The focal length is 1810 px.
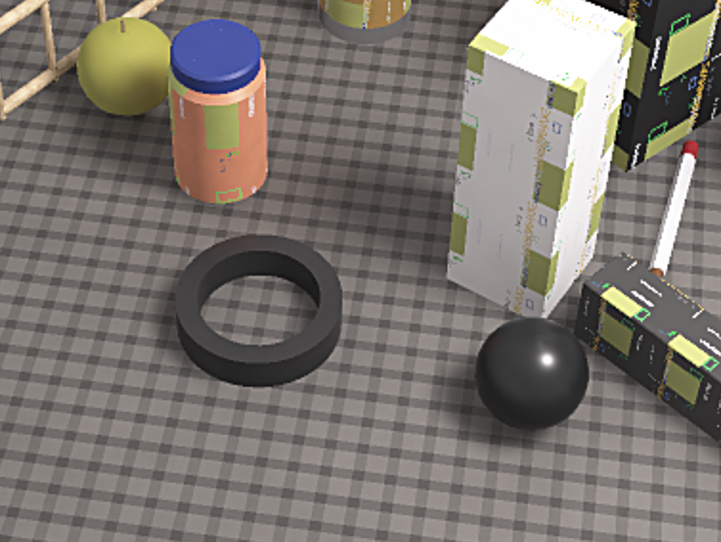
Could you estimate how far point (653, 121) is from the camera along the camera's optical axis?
1201 millimetres

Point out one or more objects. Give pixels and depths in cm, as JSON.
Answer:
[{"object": "pencil", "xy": [674, 209], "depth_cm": 118.8}, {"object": "ball", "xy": [532, 374], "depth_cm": 103.4}, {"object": "box", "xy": [536, 146], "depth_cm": 102.8}]

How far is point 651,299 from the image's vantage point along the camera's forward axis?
3.555 ft

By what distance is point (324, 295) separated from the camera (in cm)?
111.4

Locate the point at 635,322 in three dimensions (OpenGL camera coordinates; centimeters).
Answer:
(16.2, -3.0, -107.4)

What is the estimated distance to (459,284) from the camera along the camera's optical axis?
3.781ft

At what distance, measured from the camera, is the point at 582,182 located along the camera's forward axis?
1.071 meters

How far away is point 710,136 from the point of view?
4.090 feet

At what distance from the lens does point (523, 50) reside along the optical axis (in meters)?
1.002

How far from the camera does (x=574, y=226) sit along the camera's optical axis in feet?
3.608

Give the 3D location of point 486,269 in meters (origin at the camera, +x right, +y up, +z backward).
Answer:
(0.078, 0.001, -1.127)

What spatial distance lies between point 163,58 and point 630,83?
31.0 cm
